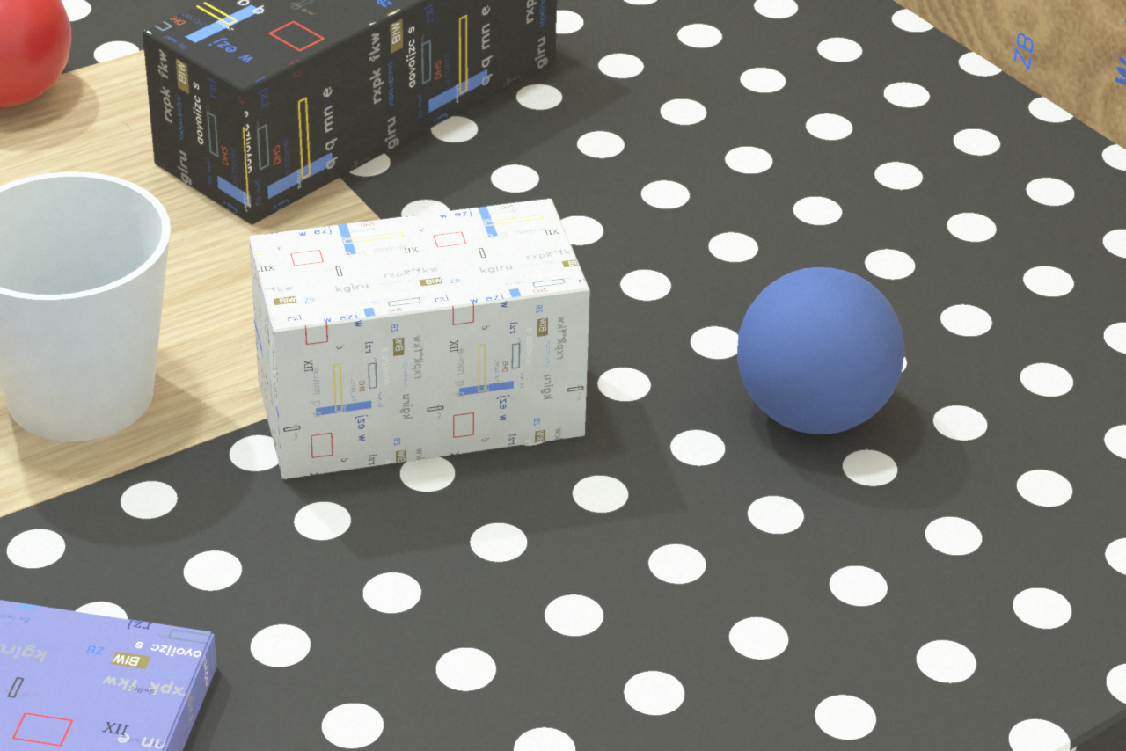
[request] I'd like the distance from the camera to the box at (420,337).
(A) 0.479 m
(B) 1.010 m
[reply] B
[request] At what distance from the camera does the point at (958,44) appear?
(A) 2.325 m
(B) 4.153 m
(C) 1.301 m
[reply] C
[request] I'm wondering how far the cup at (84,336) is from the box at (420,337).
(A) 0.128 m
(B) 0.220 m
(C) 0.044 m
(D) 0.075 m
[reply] A
